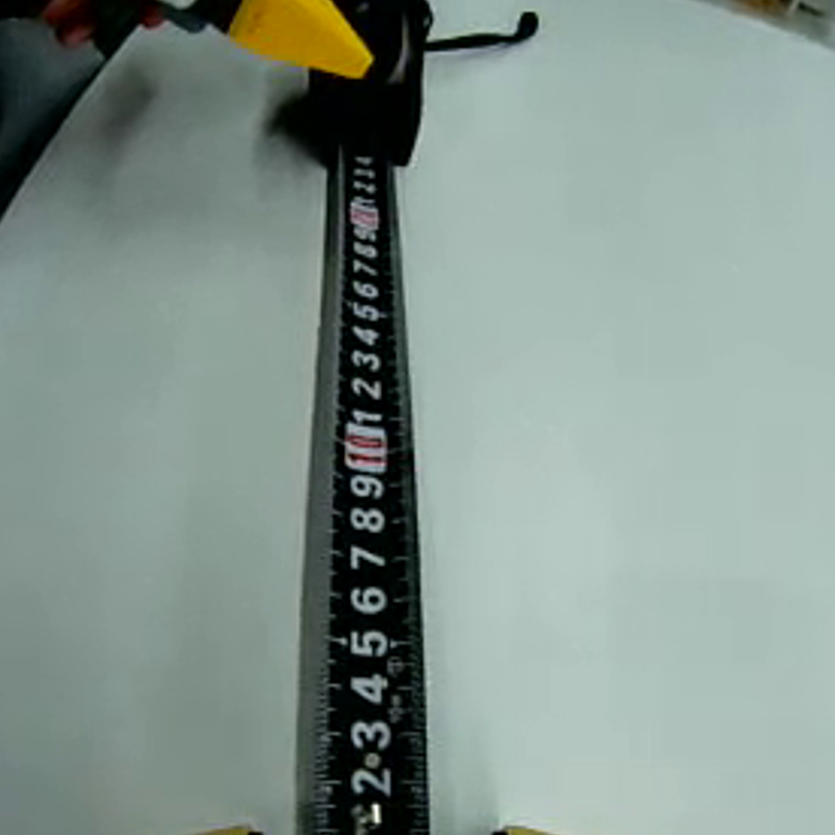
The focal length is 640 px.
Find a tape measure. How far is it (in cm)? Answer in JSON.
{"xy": [373, 736], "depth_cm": 13.1}
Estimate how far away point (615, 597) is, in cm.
15.8
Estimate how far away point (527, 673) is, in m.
0.150
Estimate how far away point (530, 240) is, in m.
0.217
